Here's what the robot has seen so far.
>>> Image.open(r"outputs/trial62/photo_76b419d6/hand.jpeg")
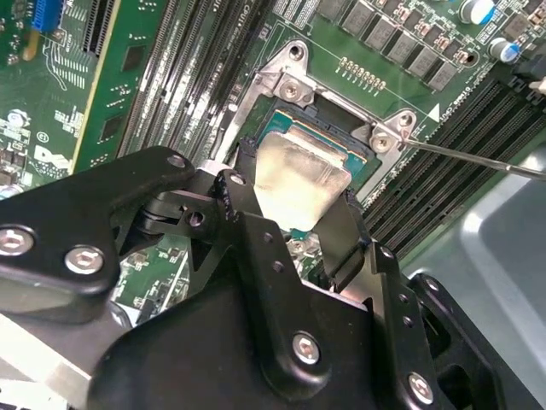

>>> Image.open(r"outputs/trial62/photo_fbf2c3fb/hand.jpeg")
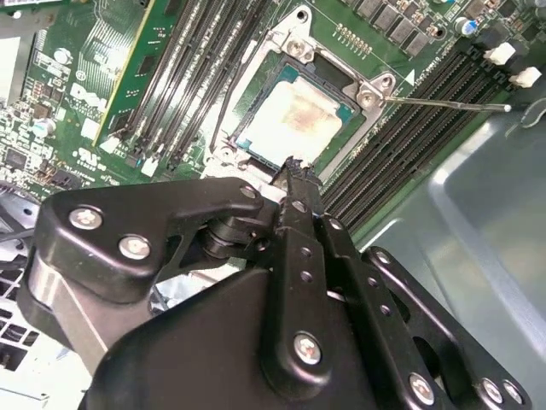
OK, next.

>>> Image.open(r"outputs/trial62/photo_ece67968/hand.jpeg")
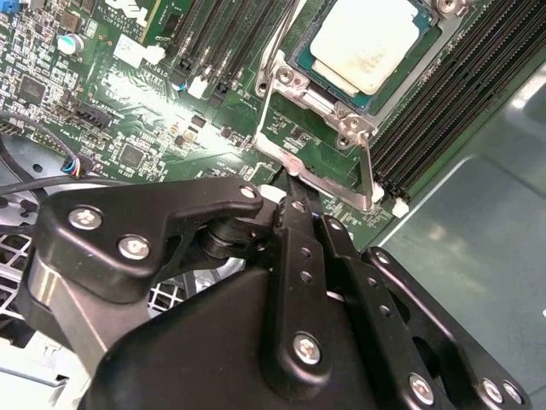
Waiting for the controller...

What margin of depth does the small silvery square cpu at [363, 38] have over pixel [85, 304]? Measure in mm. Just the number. 99
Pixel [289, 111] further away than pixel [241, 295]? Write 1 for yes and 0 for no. 1
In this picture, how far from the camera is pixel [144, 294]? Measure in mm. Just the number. 70
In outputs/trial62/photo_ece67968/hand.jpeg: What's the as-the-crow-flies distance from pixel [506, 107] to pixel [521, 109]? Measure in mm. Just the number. 8
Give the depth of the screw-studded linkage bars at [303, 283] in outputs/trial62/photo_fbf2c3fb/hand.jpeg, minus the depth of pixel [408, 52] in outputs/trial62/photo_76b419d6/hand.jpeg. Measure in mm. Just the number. -47
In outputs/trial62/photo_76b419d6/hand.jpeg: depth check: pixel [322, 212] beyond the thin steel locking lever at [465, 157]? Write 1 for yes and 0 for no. 1
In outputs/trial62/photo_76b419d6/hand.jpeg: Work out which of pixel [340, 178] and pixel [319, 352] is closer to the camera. pixel [319, 352]
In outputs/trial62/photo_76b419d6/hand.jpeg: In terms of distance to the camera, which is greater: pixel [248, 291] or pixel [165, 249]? pixel [165, 249]
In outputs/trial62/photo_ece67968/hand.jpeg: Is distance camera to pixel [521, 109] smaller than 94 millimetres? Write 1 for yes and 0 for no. 0
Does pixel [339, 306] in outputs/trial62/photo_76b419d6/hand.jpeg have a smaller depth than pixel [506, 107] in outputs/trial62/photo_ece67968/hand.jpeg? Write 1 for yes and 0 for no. 1
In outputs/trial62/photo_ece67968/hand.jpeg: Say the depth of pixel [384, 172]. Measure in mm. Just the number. 205
